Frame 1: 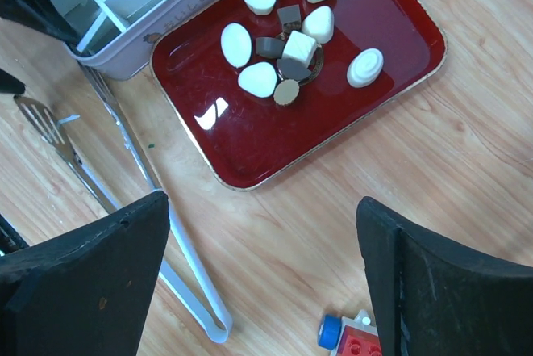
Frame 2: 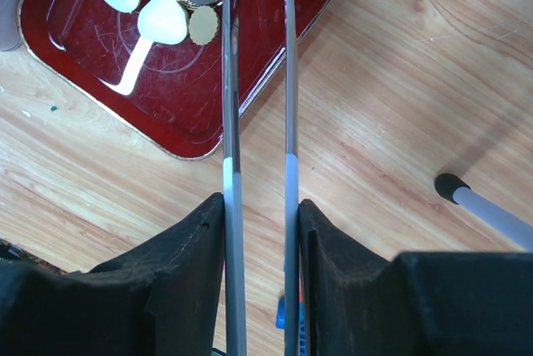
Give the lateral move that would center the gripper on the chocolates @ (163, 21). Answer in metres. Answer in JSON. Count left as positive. {"left_m": 0.070}
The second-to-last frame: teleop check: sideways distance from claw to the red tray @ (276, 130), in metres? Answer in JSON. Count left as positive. {"left_m": -0.006}
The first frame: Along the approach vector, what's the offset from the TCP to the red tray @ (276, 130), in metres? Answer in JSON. {"value_m": 0.148}
